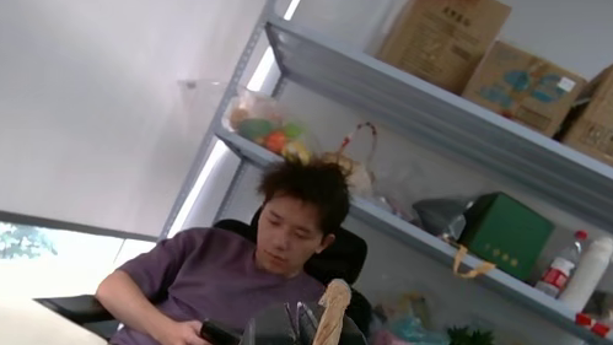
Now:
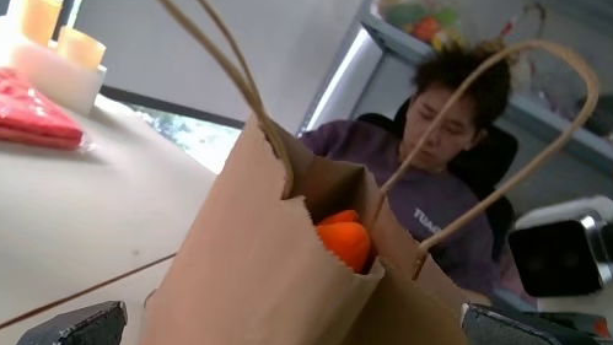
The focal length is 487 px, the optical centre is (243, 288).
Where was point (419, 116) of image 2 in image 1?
[268, 222]
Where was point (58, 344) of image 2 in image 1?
on the gripper
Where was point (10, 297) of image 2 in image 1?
out of view
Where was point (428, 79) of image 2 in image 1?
[273, 188]
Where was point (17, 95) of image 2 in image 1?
out of view
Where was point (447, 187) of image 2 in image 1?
[304, 292]
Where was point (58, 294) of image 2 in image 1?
out of view
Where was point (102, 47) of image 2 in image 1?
out of view
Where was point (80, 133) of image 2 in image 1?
out of view
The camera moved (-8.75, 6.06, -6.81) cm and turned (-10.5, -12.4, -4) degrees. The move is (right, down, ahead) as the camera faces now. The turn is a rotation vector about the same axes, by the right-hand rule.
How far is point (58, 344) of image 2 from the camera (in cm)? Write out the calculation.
Same point in image 1: it moves with the camera, so can't triangulate
Depth ~ 7.2 cm
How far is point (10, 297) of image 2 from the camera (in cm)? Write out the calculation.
Same point in image 1: out of view, so can't triangulate
Depth ~ 28.1 cm
